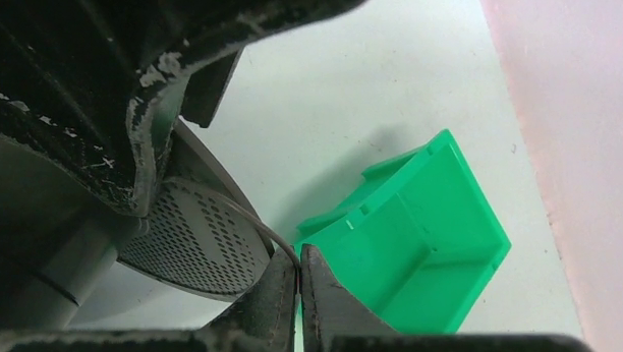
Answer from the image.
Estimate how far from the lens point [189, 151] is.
0.123 metres

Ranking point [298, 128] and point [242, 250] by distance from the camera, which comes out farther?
point [298, 128]

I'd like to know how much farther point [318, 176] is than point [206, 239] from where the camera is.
0.223 metres

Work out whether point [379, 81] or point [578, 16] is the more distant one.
point [578, 16]

